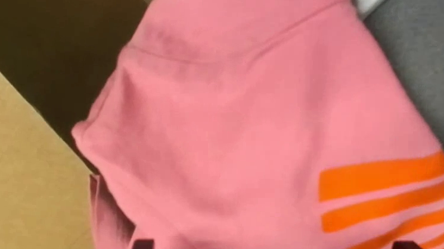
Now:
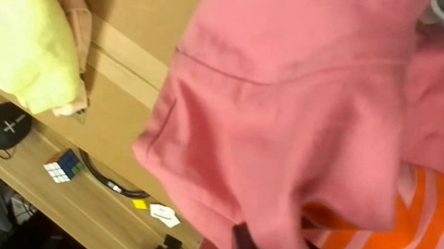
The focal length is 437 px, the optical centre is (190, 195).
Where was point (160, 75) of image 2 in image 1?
out of view
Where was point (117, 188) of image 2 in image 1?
out of view
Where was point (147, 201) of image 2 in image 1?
out of view
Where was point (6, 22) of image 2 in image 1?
out of view
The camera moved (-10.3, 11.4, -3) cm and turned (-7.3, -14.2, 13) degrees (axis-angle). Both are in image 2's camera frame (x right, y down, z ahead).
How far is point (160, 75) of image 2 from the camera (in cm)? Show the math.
In image 1: out of view, so can't triangulate
Estimated depth ≈ 47.3 cm
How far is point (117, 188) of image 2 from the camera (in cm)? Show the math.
In image 1: out of view, so can't triangulate
Estimated depth ≈ 110.5 cm
